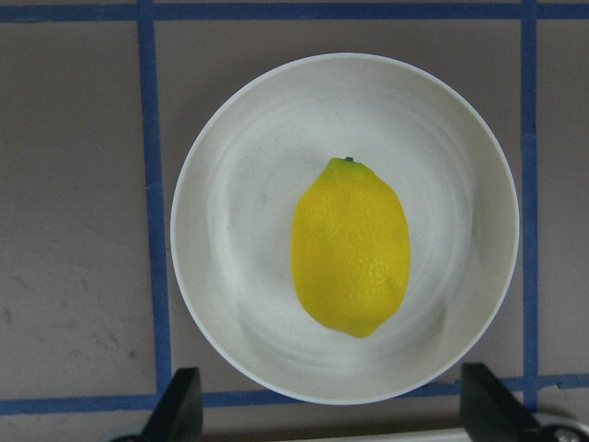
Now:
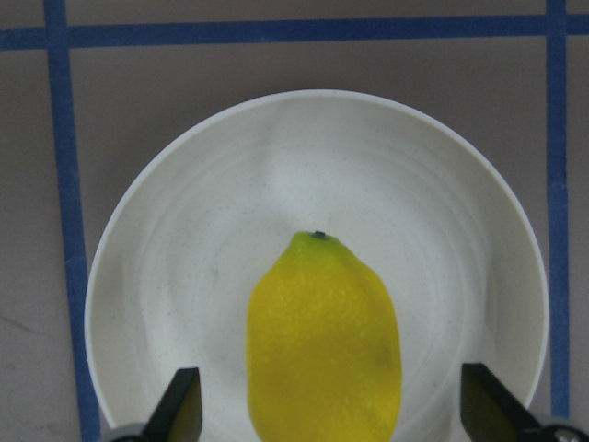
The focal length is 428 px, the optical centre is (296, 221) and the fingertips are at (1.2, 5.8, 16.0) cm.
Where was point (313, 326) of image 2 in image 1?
[348, 215]
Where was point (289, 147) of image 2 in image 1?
[323, 100]
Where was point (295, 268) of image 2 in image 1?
[334, 178]
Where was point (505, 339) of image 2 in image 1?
[487, 251]
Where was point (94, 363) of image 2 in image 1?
[176, 256]
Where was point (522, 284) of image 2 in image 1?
[499, 207]
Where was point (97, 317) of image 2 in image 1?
[179, 222]
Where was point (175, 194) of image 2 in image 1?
[236, 134]
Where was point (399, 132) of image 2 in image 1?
[408, 87]
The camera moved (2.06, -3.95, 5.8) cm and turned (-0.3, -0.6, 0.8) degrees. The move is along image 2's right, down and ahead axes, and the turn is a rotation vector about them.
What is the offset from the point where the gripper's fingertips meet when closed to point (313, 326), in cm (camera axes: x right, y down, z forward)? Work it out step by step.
In image 1: (348, 215)
Lens distortion: small
Without the rotation = (348, 215) rotated by (0.3, 0.6, -0.8) degrees = (352, 212)
Disparity in y = 212 - 326 = -114 px
Pixels from centre = 212 - 221 = -9 px
Depth = (focal length * move down - pixels from centre * move ahead) / disparity = (428 * (-3.95) - (-9) * 5.8) / (-114) = (-1690.6 - (-52.2)) / (-114) = -1638.4 / (-114) = 14.4 cm
Right of the camera = (x - centre x) * depth / focal length = (313 - 296) * 14.4 / 428 = 0.6 cm
Down from the camera = (y - centre y) * depth / focal length = (326 - 221) * 14.4 / 428 = 3.5 cm
Offset = (right, down, depth) - fingertips = (0.6, 3.5, 14.4) - (1.2, 5.8, 16.0) = (-0.6, -2.3, -1.6) cm
Would closing now pinch that exact spot? no
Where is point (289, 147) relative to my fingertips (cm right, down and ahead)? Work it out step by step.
In image 1: (323, 100)
Lens distortion: small
Without the rotation = (323, 100) rotated by (0.3, 0.6, -0.8) degrees = (326, 97)
Disparity in y = 97 - 147 = -50 px
Pixels from centre = 97 - 221 = -124 px
Depth = (focal length * move down - pixels from centre * move ahead) / disparity = (428 * (-3.95) - (-124) * 5.8) / (-50) = (-1690.6 - (-719.2)) / (-50) = -971.4 / (-50) = 19.4 cm
Right of the camera = (x - centre x) * depth / focal length = (289 - 296) * 19.4 / 428 = -0.3 cm
Down from the camera = (y - centre y) * depth / focal length = (147 - 221) * 19.4 / 428 = -3.4 cm
Offset = (right, down, depth) - fingertips = (-0.3, -3.4, 19.4) - (1.2, 5.8, 16.0) = (-1.5, -9.2, 3.4) cm
Would closing now pinch that exact spot? no
